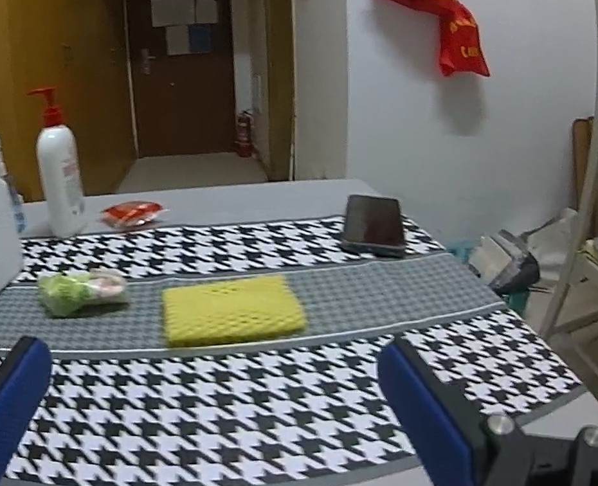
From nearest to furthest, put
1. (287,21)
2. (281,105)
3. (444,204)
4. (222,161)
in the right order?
(444,204), (287,21), (281,105), (222,161)

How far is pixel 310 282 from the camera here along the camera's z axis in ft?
1.269

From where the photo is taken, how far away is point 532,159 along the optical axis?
167.2cm

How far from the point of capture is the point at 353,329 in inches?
12.76

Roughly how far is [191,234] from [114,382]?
253mm

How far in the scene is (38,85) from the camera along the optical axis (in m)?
1.351

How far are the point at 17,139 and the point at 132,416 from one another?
4.899 ft

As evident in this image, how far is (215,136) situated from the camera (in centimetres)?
385.2

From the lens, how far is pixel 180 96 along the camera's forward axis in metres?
3.591

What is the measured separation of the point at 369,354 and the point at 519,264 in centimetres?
145.0

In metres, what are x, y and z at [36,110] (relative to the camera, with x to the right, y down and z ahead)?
(-1.111, -0.579, 1.356)

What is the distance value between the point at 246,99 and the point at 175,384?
3849 mm

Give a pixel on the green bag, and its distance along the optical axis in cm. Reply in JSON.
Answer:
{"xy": [78, 292], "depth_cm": 30.0}

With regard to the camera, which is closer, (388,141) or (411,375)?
(411,375)

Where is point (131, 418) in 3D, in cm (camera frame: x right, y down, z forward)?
(-10.3, 11.6, 22.1)

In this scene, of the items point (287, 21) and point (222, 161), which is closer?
point (287, 21)

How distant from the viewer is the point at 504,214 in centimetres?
175.7

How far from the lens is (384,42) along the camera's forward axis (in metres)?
1.294

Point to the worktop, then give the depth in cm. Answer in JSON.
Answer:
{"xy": [149, 432], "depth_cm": 21.3}
